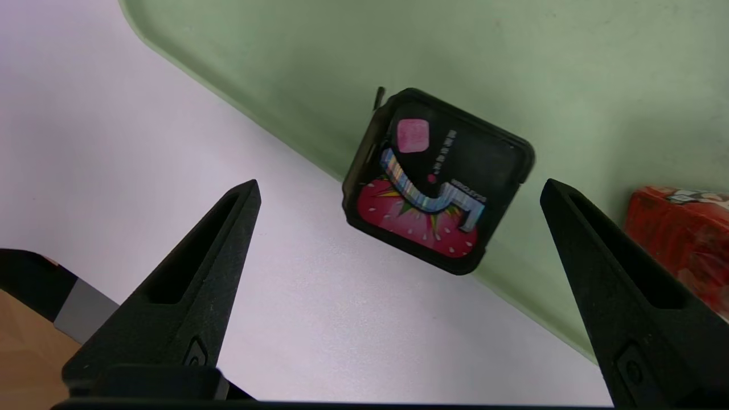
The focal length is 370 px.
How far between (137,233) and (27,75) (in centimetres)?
9.8

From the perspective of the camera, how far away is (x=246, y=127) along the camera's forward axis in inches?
7.29

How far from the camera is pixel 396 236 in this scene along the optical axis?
0.339 feet

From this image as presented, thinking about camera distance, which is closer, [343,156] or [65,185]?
[343,156]

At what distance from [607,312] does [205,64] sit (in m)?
0.19

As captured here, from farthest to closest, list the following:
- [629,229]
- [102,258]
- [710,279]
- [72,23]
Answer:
1. [102,258]
2. [72,23]
3. [629,229]
4. [710,279]

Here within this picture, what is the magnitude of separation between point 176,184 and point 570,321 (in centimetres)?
21.6

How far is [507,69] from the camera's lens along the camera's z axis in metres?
0.16

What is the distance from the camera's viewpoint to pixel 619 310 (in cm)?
7.9

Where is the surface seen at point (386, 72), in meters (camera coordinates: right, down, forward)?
(0.009, -0.063, 0.170)

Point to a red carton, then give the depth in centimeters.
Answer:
(678, 227), 13.4 centimeters

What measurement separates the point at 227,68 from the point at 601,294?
17.7 centimetres

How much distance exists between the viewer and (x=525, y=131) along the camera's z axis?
0.554 feet

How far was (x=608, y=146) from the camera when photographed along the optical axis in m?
0.17

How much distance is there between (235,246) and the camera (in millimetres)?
100

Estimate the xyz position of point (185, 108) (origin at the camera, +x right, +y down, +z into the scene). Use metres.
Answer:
(-0.092, -0.050, 0.187)

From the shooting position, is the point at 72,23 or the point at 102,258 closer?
the point at 72,23

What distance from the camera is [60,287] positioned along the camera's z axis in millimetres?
343
